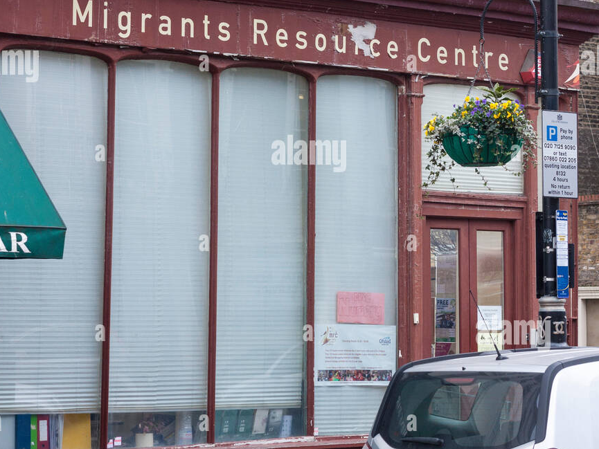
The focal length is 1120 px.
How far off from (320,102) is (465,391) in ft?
17.6

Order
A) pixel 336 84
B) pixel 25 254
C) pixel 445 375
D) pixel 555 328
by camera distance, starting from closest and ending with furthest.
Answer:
pixel 445 375
pixel 25 254
pixel 555 328
pixel 336 84

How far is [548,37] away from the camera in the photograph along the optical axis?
31.7ft

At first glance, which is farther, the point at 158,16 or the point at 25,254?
the point at 158,16

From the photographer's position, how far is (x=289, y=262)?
432 inches

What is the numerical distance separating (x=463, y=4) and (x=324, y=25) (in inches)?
61.6

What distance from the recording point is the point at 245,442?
34.6 feet

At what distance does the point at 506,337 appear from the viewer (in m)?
12.1

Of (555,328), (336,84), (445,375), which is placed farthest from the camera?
(336,84)

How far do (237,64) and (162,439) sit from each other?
3.60 meters

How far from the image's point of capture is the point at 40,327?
32.1 feet

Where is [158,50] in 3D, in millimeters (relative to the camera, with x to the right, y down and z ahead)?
(-1309, -1617, 10313)

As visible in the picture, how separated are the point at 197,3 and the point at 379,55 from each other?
79.1 inches

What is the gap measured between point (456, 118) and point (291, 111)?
1.77 metres

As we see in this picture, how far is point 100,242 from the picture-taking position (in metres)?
10.1

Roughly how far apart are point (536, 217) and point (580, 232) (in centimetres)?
1165

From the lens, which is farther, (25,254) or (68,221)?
(68,221)

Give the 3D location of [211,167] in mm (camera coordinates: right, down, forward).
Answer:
(-832, -544, 10565)

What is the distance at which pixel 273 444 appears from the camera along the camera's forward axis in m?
10.5

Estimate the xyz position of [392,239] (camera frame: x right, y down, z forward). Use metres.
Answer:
(0.96, 0.16, 11.48)

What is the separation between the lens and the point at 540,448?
556 centimetres

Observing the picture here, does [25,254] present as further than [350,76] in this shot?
No

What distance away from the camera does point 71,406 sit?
32.4 feet
